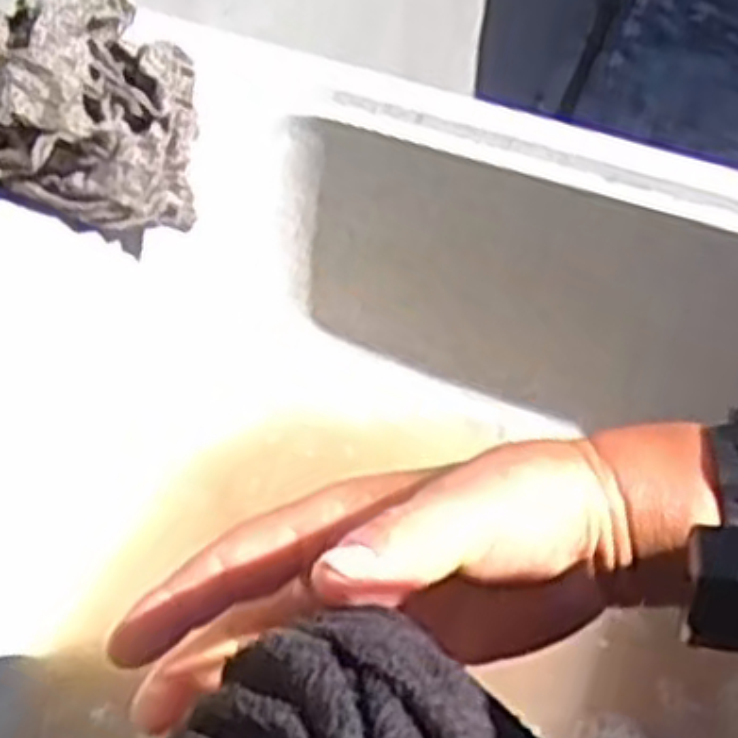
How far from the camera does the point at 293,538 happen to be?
1.240 feet

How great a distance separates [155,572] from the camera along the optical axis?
71.2cm

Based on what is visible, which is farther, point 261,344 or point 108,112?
point 261,344

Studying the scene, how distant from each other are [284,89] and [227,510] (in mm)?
236

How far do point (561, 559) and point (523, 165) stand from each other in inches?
13.74

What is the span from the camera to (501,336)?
73.1 cm

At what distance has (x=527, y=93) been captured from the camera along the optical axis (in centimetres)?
243.9

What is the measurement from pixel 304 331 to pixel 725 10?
88.73 inches

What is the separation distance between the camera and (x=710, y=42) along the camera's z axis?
8.623 ft

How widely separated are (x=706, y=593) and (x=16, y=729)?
383 millimetres

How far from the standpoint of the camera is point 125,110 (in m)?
0.58

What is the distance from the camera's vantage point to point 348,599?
1.011 ft

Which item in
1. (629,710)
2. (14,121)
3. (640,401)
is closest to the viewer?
(14,121)

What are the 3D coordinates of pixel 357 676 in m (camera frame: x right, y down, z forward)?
(-0.002, 0.065, 0.264)

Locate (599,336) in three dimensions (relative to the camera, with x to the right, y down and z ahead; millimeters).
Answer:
(130, -18, 706)

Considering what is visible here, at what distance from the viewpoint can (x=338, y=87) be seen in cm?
69.6

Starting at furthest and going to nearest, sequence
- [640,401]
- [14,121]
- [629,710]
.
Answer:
1. [640,401]
2. [629,710]
3. [14,121]

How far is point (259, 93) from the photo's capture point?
703 millimetres

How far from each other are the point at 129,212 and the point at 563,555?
1.029 ft

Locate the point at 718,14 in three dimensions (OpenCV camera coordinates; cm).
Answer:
(76.1, -77.0, 272.3)

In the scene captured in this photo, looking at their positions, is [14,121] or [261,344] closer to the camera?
[14,121]

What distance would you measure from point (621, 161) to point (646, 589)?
0.33 metres
